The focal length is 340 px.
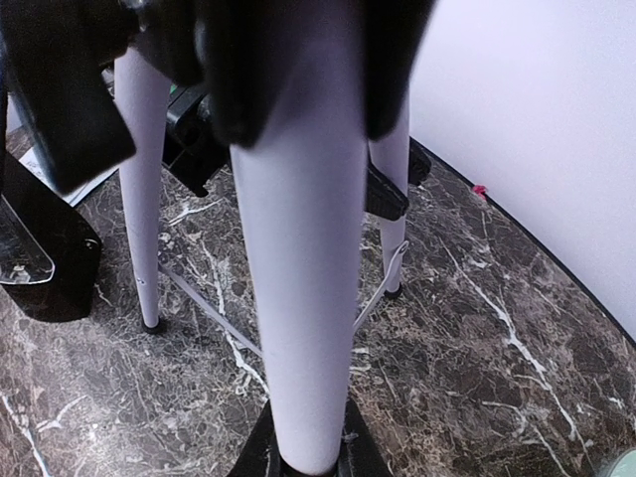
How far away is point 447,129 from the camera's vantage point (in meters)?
0.46

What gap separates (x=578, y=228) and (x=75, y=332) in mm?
608

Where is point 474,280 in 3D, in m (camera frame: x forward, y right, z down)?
(0.348, 0.185, 0.046)

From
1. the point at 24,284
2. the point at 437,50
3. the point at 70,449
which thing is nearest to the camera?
the point at 70,449

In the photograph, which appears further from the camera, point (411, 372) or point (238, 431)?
point (411, 372)

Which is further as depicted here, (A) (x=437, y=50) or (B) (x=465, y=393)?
(A) (x=437, y=50)

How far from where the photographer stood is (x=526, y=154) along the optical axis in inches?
14.81

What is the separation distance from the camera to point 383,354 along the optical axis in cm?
29.7

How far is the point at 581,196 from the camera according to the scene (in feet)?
1.08

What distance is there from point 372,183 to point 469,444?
10.63 inches

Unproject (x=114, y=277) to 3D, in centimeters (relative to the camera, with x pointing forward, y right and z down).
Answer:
(32.7, -21.0, 4.1)

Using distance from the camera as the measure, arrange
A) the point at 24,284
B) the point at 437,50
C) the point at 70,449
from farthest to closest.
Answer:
the point at 437,50 → the point at 24,284 → the point at 70,449

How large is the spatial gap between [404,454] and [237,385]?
157 mm

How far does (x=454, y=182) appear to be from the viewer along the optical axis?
44.3 cm

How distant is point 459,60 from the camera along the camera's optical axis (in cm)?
38.8

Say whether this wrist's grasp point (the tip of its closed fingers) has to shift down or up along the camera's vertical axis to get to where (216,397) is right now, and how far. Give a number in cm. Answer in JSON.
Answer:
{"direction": "down", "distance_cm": 8.4}

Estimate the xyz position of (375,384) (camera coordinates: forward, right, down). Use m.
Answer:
(0.279, 0.059, 0.128)

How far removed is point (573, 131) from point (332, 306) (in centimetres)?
42.9

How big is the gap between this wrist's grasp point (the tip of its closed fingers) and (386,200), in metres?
0.07

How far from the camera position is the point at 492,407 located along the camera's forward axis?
26.3 centimetres

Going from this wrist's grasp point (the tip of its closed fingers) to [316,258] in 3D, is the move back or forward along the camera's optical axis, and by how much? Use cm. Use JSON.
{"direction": "back", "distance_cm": 5.3}

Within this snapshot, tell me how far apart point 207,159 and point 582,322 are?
0.44 m

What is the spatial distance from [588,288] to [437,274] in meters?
0.26

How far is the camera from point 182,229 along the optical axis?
0.37m

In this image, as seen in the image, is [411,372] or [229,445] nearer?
[229,445]

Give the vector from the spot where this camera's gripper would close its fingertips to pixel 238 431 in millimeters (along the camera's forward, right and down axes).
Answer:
(155, -59, 108)

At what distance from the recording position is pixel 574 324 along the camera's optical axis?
0.31 meters
